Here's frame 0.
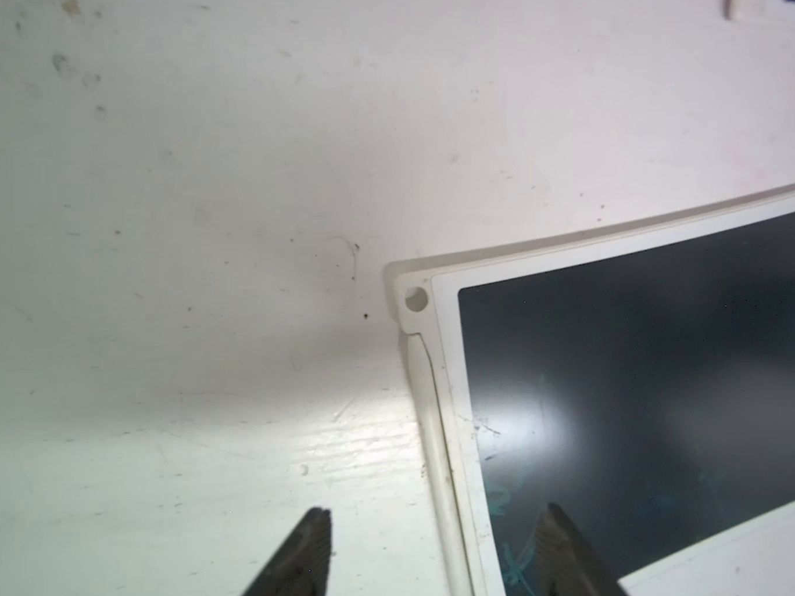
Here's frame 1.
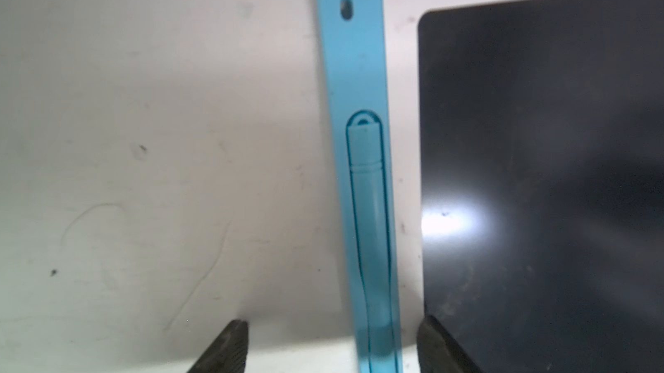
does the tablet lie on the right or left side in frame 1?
Right
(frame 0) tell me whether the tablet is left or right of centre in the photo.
Right
